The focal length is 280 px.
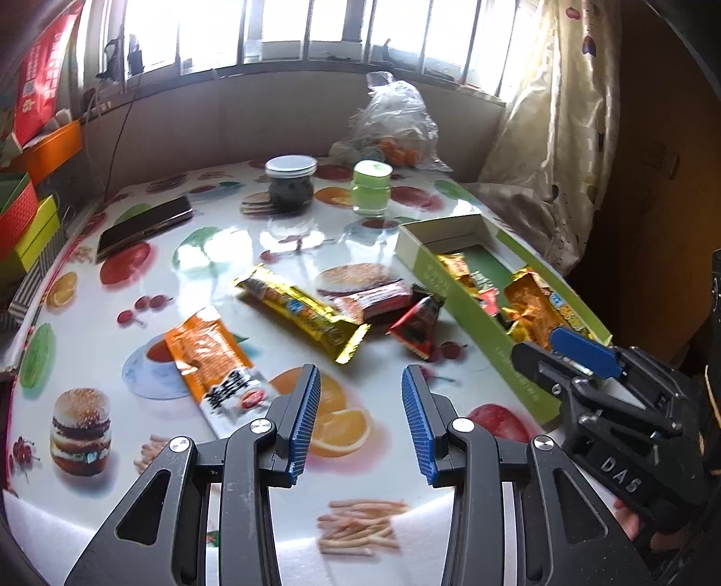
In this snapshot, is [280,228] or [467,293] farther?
[280,228]

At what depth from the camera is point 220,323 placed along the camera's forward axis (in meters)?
0.215

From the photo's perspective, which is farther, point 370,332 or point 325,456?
point 370,332

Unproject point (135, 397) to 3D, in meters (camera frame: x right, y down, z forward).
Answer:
(-0.179, 0.076, 0.159)

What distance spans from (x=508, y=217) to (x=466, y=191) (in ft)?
0.687

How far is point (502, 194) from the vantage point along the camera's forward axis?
0.616 metres

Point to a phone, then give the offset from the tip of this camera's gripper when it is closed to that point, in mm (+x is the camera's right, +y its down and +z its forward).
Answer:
(144,225), offset (-306, -146, 167)

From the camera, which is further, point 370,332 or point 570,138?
point 570,138

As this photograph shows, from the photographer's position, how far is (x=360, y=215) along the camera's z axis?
36.7 cm

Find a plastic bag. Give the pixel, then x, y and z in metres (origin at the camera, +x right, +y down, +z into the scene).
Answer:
(394, 126), at (0.068, -0.332, 0.444)

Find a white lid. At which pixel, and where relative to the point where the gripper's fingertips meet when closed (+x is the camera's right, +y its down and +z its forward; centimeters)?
[291, 163], offset (-9.2, -22.7, 20.9)

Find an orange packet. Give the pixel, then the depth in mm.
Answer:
(211, 360), 187 mm

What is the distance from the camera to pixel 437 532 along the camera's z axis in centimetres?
12.5

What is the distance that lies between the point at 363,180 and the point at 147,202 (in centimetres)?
38.4

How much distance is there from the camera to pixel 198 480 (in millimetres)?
59

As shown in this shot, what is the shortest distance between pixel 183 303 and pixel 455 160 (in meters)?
0.752

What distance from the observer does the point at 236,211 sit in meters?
0.348

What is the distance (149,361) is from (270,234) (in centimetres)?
20.1

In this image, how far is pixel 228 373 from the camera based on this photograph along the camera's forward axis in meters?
0.184

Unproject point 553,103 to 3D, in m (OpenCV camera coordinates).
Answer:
(0.503, -0.517, 0.438)

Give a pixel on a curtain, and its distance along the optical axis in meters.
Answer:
(554, 135), 0.465 meters

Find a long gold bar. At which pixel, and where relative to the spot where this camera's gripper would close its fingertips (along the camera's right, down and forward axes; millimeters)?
(302, 310), offset (-44, -29, 84)

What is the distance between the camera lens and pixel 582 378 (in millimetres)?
99
